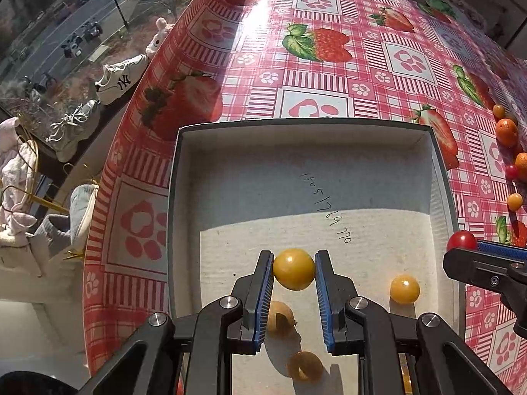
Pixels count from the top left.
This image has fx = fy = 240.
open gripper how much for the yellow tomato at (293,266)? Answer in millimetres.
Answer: 20 millimeters
